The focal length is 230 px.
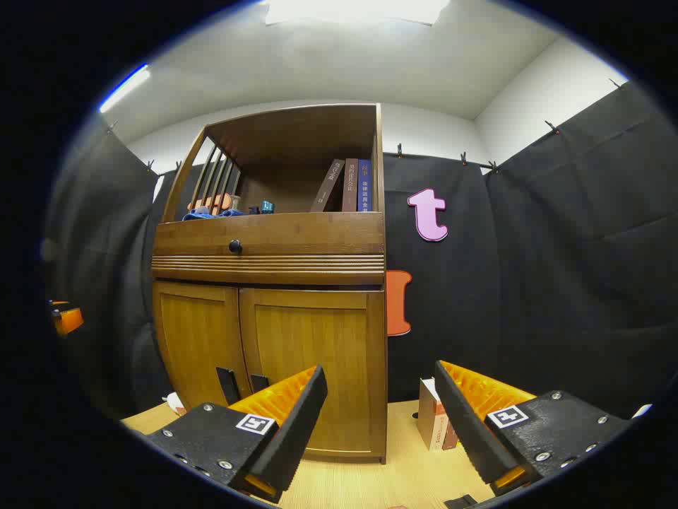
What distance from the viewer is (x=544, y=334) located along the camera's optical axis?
0.589 meters

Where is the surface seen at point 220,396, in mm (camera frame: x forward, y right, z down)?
(382, -302, 371)

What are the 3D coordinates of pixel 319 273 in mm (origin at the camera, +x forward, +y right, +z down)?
(402, -35, 39)

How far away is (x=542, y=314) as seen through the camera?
2.078 feet

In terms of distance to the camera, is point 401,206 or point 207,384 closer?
point 207,384

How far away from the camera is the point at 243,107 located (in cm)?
194.6

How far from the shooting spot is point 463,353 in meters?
0.847

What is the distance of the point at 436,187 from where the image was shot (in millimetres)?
1055

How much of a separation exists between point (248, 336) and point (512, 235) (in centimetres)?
120.4

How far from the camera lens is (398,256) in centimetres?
96.8

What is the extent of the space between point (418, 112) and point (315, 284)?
2.629 metres

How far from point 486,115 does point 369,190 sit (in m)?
2.468

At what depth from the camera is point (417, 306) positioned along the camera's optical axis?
91.7 centimetres

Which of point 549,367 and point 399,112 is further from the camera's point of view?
point 399,112

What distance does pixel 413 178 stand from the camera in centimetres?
107.3

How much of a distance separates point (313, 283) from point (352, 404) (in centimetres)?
29.4

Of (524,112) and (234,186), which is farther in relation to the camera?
(524,112)

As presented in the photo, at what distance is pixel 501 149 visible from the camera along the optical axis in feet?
5.071

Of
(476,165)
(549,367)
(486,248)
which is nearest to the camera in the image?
(549,367)

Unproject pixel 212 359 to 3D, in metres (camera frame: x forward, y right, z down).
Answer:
(0.399, -0.295, 0.258)

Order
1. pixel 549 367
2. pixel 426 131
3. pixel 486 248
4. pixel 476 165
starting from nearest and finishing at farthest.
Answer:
pixel 549 367 < pixel 486 248 < pixel 476 165 < pixel 426 131

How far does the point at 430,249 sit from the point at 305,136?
2.506 feet

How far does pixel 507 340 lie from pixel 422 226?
0.781 metres
